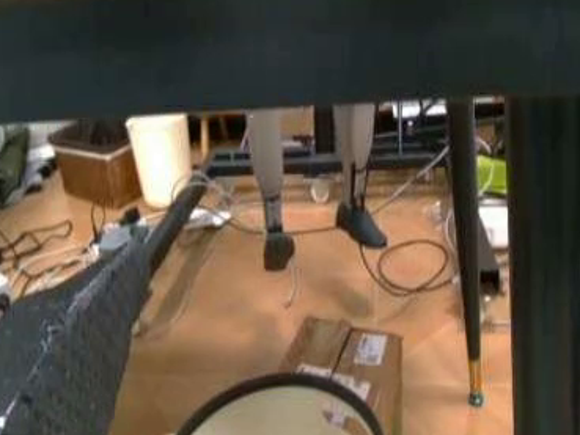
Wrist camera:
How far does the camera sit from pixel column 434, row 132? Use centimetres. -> 203.7
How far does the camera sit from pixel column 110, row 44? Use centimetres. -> 21.2
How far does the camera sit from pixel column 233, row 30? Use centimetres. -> 19.9
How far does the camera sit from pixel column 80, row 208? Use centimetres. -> 218.7
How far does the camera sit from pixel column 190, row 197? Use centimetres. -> 178.3
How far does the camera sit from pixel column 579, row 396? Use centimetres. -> 29.0
